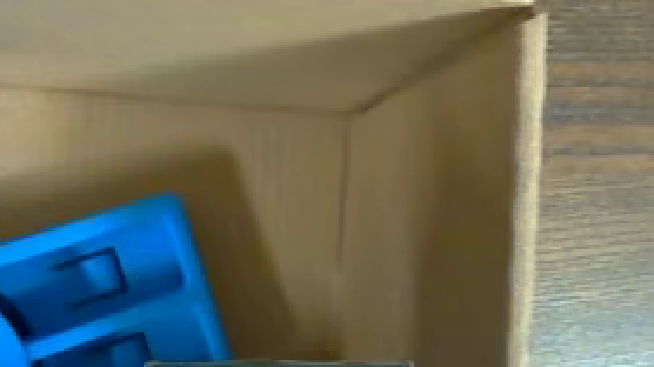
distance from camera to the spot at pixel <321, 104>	20.9 cm.
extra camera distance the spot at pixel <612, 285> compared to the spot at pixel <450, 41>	8.7 cm.
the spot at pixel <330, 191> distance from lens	21.6 cm.
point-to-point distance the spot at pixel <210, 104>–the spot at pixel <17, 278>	7.0 cm.
